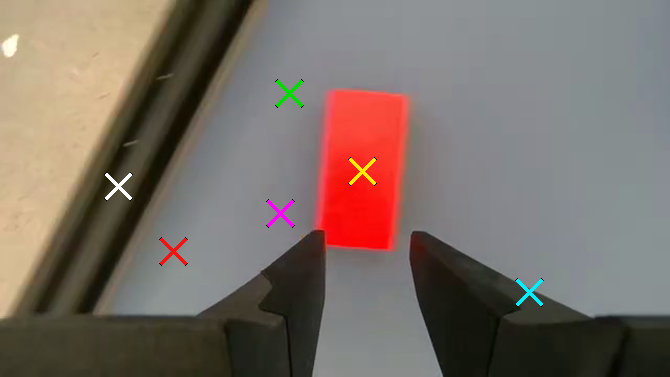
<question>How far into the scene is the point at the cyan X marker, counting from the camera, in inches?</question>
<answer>2.6 inches</answer>
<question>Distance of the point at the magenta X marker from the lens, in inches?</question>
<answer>5.7 inches</answer>
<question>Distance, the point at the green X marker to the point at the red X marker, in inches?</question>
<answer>3.3 inches</answer>
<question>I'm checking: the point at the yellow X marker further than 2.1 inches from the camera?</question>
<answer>Yep</answer>
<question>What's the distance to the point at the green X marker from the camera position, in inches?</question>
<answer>5.6 inches</answer>
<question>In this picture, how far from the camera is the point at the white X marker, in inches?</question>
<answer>5.1 inches</answer>
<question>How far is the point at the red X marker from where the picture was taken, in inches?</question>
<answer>5.7 inches</answer>
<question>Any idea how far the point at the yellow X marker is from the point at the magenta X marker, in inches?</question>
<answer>1.7 inches</answer>
